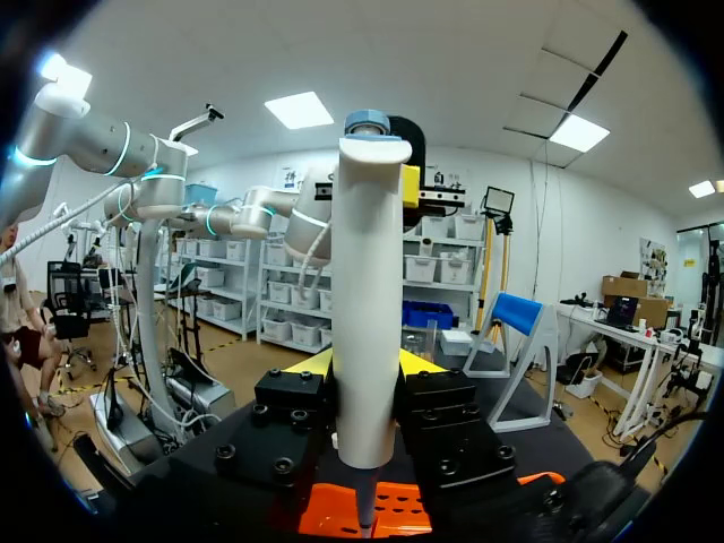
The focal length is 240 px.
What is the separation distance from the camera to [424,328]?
206.8 centimetres

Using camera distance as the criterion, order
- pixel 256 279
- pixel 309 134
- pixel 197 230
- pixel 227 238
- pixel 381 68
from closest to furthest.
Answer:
pixel 197 230, pixel 381 68, pixel 309 134, pixel 256 279, pixel 227 238

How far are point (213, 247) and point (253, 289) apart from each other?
0.857 m

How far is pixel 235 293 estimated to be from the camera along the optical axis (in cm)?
281.2

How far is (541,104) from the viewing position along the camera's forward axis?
1.343m

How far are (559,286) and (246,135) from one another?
454.7cm

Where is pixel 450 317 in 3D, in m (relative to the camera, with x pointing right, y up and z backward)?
(0.759, -0.483, -2.029)

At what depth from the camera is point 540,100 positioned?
1.289 metres

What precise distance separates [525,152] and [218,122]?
385.0 centimetres

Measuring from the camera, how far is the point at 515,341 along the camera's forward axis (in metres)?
2.361

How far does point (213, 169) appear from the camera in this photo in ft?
11.543

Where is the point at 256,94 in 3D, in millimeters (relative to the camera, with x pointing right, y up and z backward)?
(-1102, 1690, -1748)

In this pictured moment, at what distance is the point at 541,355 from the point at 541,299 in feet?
2.368

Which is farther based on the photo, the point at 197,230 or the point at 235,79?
the point at 235,79

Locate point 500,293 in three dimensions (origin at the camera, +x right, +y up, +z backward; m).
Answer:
(0.381, -0.084, -0.601)

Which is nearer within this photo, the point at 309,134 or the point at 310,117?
the point at 310,117

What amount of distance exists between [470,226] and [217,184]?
399.0 cm

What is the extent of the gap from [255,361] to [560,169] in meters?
4.420

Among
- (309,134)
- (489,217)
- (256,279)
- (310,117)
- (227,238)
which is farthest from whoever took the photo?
(227,238)

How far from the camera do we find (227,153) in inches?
121.74

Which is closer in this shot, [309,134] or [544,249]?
[544,249]

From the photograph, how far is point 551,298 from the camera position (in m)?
2.287

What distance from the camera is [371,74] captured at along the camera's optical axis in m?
1.533
